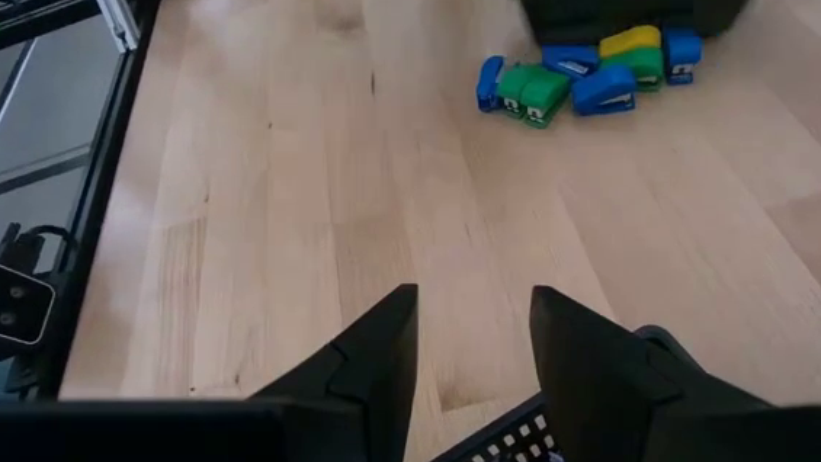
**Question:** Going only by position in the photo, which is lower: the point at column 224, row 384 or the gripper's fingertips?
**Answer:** In the photo, the point at column 224, row 384 appears lower than the gripper's fingertips.

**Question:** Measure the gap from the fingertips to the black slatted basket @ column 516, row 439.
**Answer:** Looks like 9.1 centimeters.

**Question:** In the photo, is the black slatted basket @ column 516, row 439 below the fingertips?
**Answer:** Yes.

